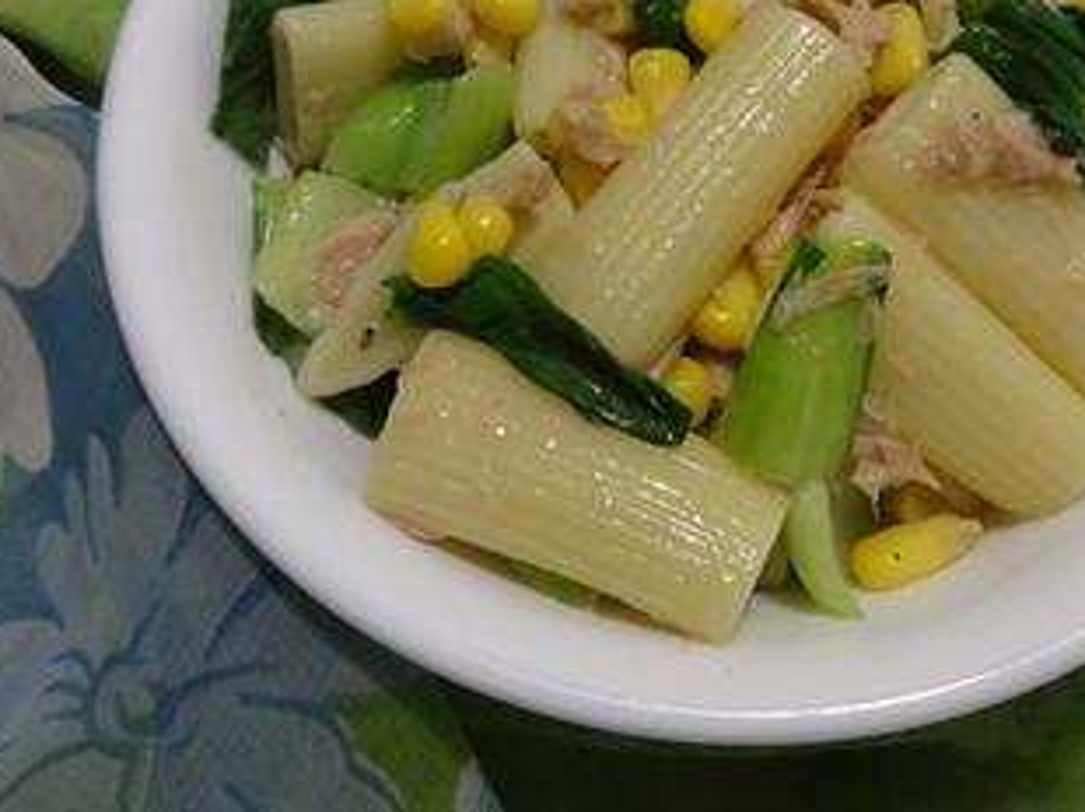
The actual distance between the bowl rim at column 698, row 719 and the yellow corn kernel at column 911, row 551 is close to 3.9 cm.
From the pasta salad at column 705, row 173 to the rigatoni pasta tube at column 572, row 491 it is 4.4 cm.
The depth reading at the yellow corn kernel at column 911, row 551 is 33.0 cm.
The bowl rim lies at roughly 30.6 cm from the camera.
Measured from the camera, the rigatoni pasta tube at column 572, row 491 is 31.9 cm away.
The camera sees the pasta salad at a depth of 33.4 cm.
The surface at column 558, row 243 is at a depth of 33.3 cm.
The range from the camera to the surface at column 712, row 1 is 35.0 cm.
